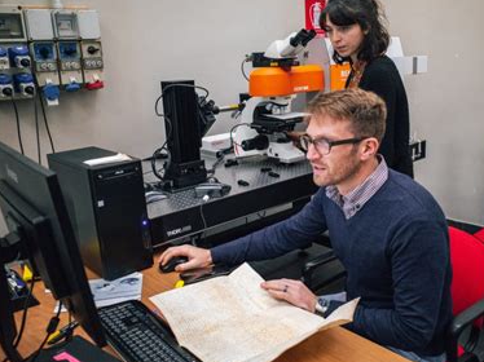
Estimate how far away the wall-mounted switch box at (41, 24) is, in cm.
214.3
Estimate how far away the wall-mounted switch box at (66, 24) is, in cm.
222.5
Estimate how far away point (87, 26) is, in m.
2.289
